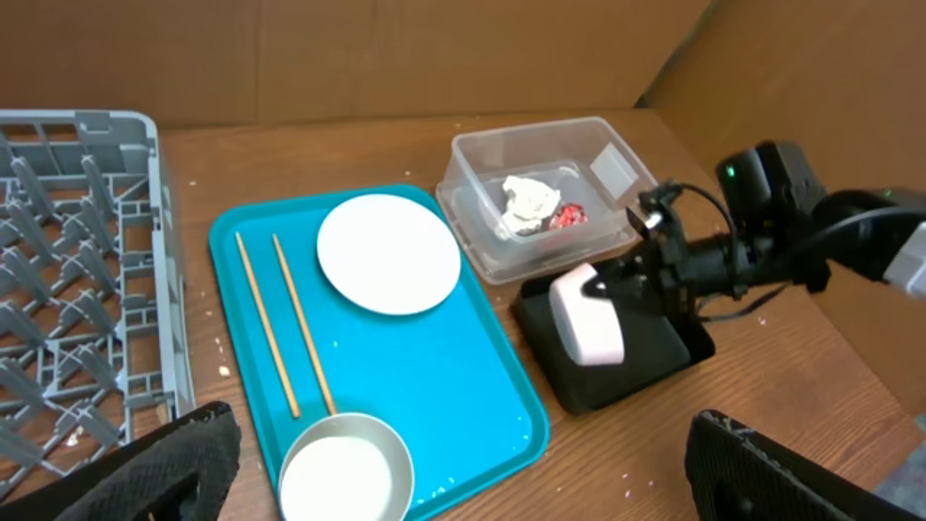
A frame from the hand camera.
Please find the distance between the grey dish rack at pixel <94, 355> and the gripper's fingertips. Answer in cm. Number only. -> 41.4
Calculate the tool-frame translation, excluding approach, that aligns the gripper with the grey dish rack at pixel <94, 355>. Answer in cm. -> left: 30.0, then down: 16.3
